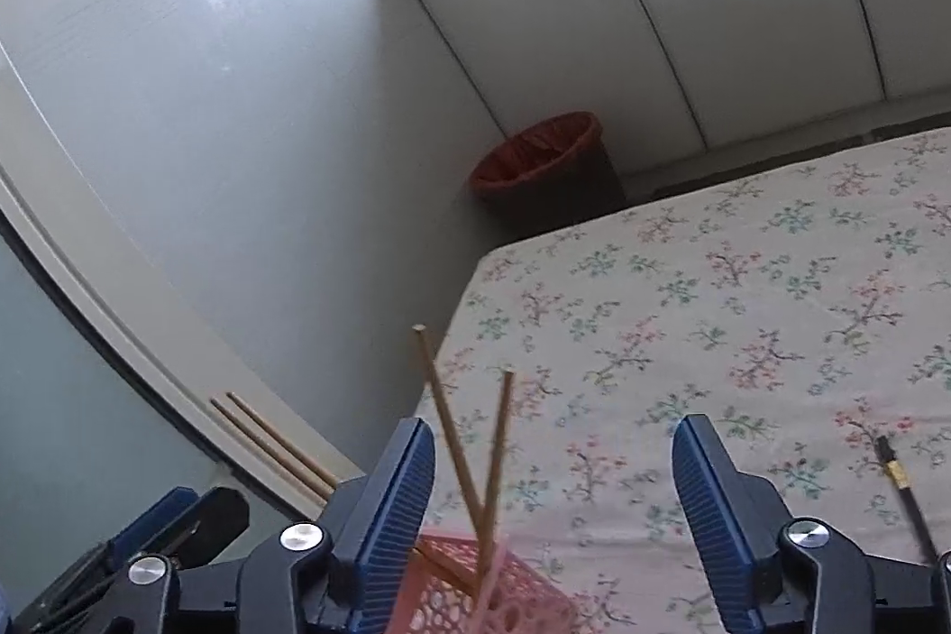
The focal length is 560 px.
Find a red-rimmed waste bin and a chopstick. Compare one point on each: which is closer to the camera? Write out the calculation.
Red-rimmed waste bin: pixel (550, 176), depth ≈ 89.9 cm
Chopstick: pixel (450, 440), depth ≈ 23.0 cm
Comparison: 23.0 < 89.9
Closer: chopstick
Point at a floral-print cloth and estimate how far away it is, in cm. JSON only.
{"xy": [895, 289], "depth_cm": 36.8}
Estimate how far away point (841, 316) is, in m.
0.38
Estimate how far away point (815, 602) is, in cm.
6.4
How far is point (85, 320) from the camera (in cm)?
30.8
